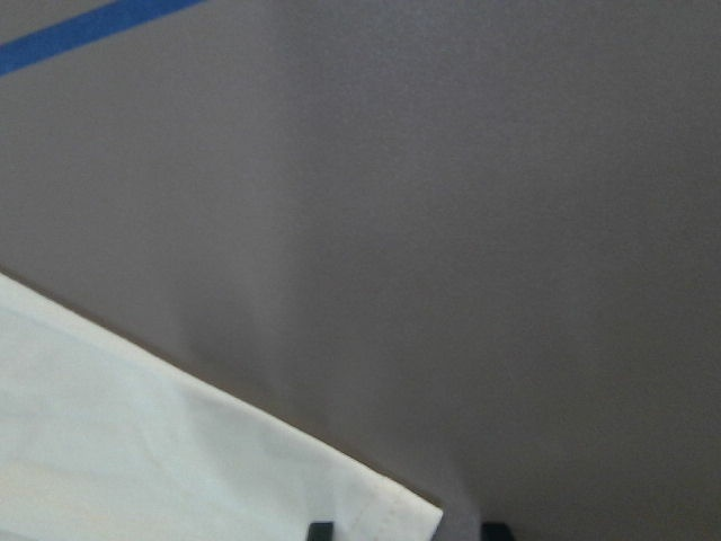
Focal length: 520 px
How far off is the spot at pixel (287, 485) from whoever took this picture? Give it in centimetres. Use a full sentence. The spot at pixel (287, 485) has a depth from the camera of 16.2 cm.
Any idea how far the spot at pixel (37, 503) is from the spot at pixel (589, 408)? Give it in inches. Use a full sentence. The straight-line distance between the spot at pixel (37, 503) and the spot at pixel (589, 408) is 7.3 in.
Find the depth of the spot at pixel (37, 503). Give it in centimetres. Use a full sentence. The estimated depth of the spot at pixel (37, 503) from the camera is 18.2 cm.
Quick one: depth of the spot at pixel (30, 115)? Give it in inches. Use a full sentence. The spot at pixel (30, 115) is at a depth of 7.0 in.
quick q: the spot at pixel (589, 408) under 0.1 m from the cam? No.
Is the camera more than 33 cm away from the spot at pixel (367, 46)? No.
